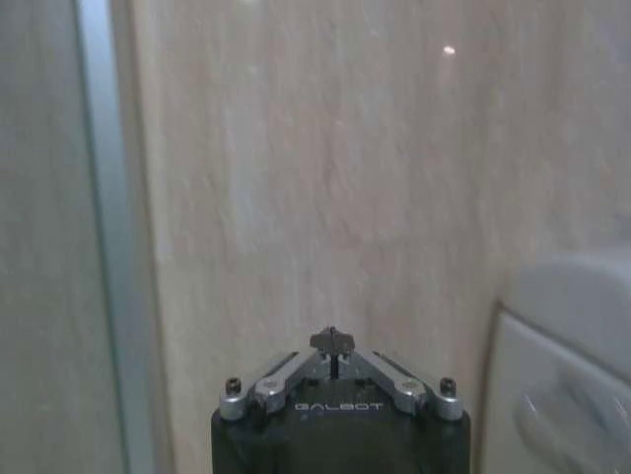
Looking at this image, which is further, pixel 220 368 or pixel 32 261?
pixel 32 261

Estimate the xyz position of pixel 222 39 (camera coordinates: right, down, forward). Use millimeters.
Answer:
(-88, -137, 289)

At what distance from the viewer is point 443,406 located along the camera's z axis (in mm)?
111

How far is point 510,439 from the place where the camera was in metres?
0.334

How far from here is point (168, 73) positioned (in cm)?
28.0

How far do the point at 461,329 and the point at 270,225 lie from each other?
0.237 metres

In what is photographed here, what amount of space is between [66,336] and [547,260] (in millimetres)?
498

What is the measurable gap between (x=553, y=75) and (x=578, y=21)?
0.193 feet

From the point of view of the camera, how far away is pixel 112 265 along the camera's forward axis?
10.40 inches

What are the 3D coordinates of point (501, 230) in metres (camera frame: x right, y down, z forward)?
(0.208, -0.009, 0.363)

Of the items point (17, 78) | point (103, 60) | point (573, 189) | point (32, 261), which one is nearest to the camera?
point (103, 60)

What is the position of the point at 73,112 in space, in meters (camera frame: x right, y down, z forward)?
(-0.225, -0.089, 0.291)

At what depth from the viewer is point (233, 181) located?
292 mm

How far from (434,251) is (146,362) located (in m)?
0.289

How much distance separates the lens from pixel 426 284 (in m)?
0.343

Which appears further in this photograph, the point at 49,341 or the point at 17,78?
the point at 49,341

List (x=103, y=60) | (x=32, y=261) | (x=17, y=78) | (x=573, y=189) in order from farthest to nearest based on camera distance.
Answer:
(x=573, y=189), (x=32, y=261), (x=17, y=78), (x=103, y=60)

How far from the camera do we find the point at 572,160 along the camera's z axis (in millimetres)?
378

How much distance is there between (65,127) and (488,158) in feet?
1.414

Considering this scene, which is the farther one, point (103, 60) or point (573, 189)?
point (573, 189)

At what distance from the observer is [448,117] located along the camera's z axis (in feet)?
1.115

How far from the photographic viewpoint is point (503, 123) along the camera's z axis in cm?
35.5

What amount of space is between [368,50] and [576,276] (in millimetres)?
247
